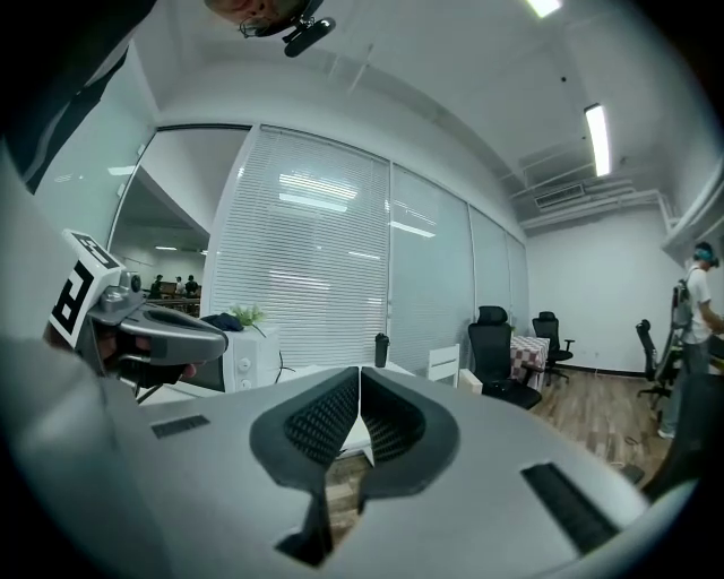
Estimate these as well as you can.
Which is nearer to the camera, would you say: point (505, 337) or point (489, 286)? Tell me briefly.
Looks like point (505, 337).

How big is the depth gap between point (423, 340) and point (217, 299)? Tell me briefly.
0.5 m.

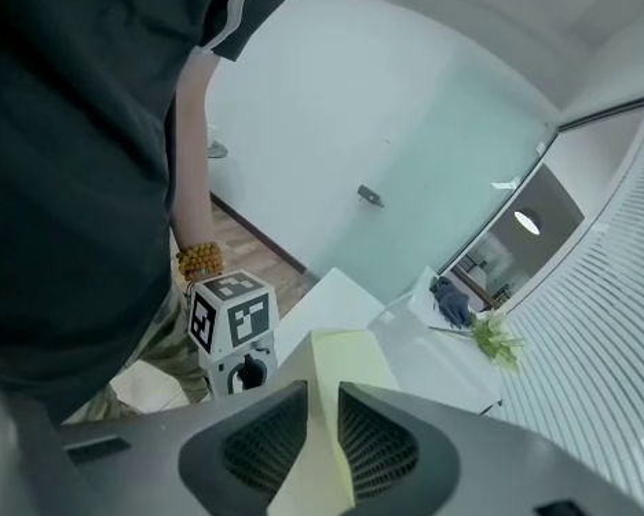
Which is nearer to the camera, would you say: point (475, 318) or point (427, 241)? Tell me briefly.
Looks like point (475, 318).

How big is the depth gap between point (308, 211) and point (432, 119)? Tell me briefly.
0.5 m.

